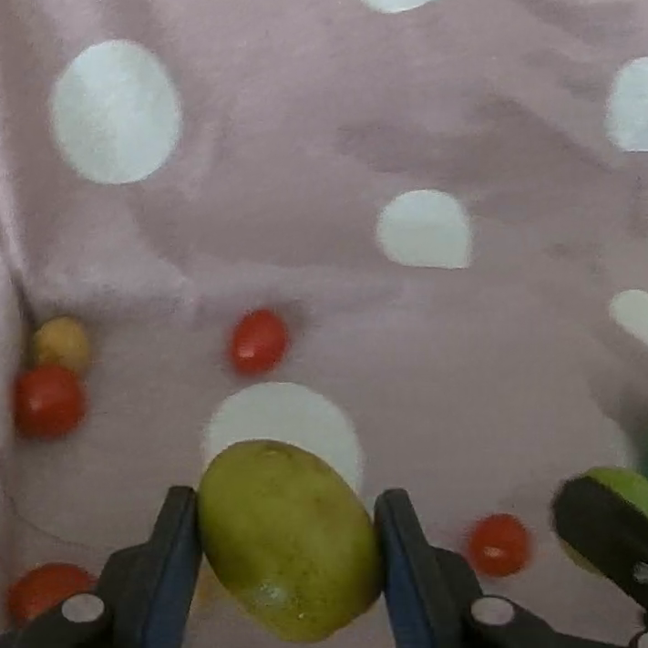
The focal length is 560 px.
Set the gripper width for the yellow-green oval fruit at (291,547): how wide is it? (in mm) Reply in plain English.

32 mm wide.

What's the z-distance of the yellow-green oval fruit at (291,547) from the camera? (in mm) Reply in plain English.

Close to 100 mm.

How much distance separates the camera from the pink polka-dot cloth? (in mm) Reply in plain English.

About 236 mm from the camera.

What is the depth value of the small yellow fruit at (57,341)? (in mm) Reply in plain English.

Somewhere near 212 mm.

